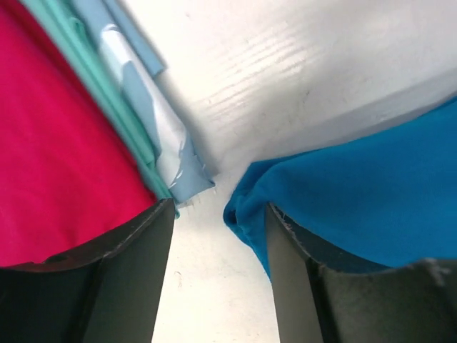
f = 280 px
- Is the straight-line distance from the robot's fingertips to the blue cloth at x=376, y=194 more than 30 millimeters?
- yep
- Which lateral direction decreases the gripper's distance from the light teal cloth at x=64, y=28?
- left
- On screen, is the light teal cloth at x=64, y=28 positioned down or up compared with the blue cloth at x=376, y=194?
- up
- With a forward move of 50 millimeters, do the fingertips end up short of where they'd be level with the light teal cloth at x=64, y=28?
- yep
